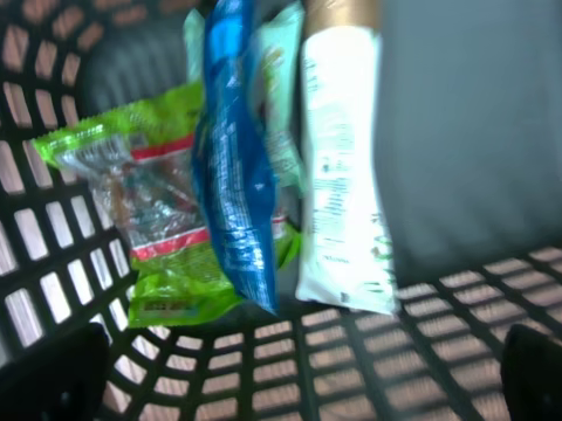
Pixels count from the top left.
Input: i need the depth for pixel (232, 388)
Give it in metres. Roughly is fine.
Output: I'd estimate 0.23 m.
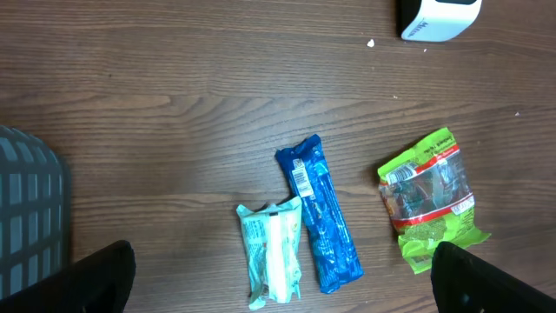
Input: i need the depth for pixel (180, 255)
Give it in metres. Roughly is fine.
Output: I'd estimate 0.35 m.
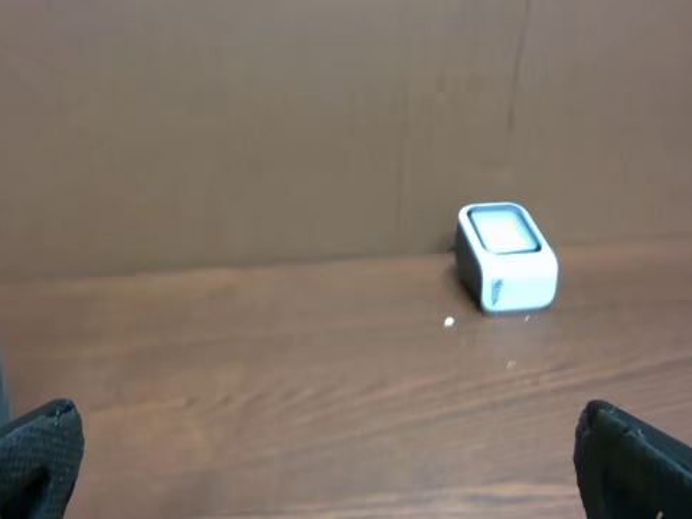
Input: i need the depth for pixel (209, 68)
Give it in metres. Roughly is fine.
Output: I'd estimate 0.55 m.
